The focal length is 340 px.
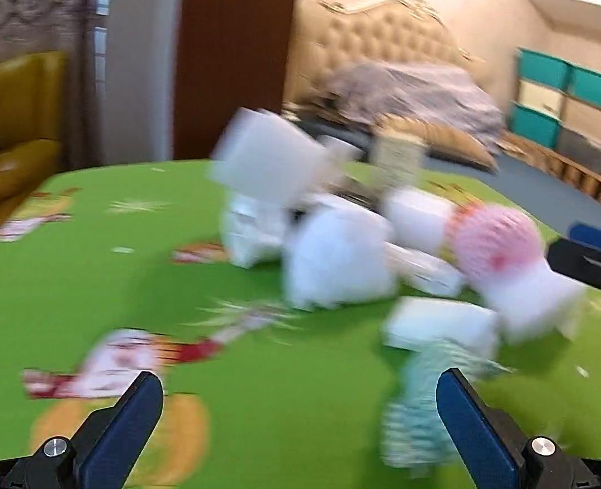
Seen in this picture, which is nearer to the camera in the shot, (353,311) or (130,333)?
(130,333)

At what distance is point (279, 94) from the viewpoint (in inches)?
30.70

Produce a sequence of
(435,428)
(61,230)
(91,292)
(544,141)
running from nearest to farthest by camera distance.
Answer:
(435,428) < (91,292) < (61,230) < (544,141)

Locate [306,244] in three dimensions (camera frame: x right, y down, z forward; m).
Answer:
(0.004, 0.000, 0.228)

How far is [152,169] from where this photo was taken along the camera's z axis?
474mm

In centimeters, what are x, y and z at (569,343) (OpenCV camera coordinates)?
(23.9, 8.0, 22.7)

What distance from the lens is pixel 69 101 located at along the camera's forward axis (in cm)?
126.6

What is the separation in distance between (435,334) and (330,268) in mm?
78

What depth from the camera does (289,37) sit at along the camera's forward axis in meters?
0.71

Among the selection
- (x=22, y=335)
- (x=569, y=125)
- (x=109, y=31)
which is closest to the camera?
(x=22, y=335)

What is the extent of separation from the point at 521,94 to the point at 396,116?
240.9 cm

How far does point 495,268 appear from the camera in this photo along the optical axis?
252 mm

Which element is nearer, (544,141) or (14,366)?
(14,366)

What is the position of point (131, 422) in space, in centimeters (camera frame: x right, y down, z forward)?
(-4.7, 4.8, 7.8)

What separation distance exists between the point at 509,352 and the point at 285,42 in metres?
0.78

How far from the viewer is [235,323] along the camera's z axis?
0.22 meters

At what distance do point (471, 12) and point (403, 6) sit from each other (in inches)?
36.09

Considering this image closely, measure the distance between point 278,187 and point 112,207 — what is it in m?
0.24

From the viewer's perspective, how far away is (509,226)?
23.6cm

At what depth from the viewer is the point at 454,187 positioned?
1.858ft

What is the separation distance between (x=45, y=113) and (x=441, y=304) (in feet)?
5.08

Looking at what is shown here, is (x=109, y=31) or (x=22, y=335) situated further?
(x=109, y=31)

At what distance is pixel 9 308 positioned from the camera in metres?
0.19
